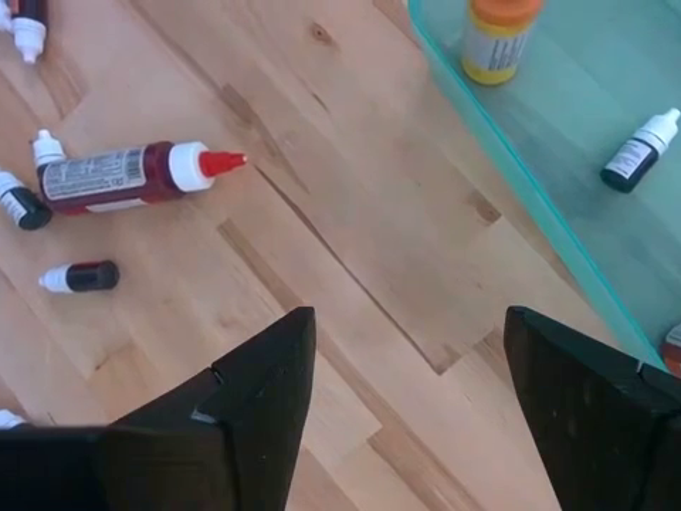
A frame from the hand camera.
Answer up or down. In the frame, which way is the orange bottle at (494,61) from the small dark bottle at (623,172)?
Answer: Up
After a forward step of 0.09 meters, would the gripper's fingertips sit beyond the small dark bottle at (623,172)? Reply YES or NO.
Answer: NO
From the camera's view, to reach the small dark bottle at (623,172), which way must the orange bottle at (494,61) travel horizontally?
Answer: Right
moving the gripper 0.1 meters forward: do the fingertips end up past the orange bottle at (494,61)? Reply YES or NO.
Answer: NO
